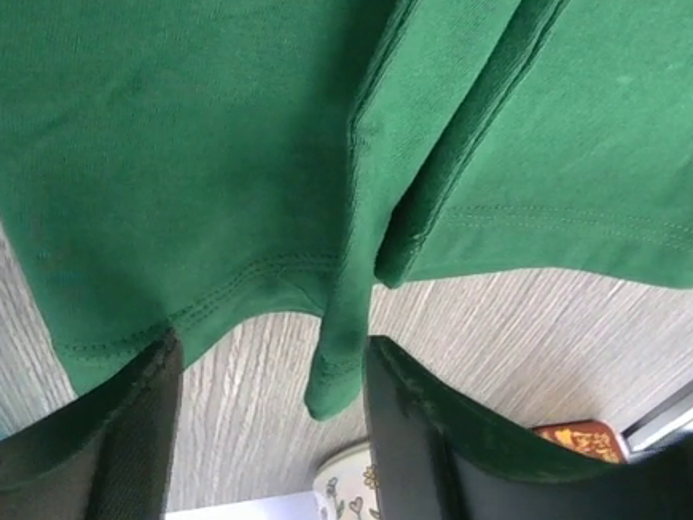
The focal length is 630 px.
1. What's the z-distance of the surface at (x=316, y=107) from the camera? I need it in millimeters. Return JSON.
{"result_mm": 132}
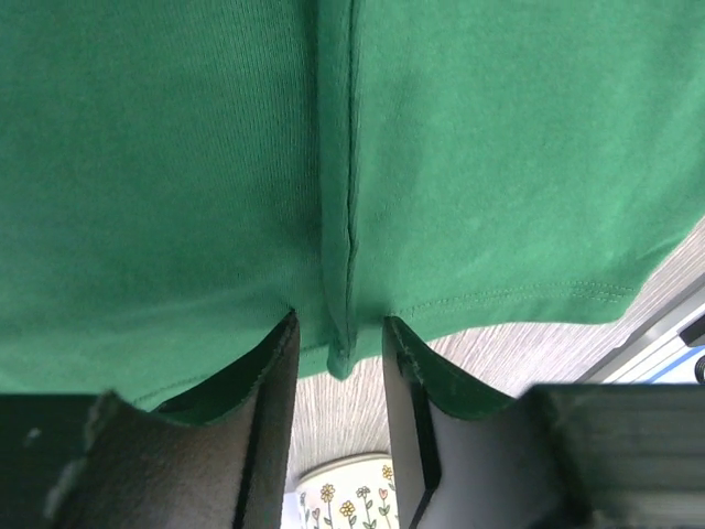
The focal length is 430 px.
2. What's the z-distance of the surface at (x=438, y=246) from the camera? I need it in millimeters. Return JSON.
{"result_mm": 127}
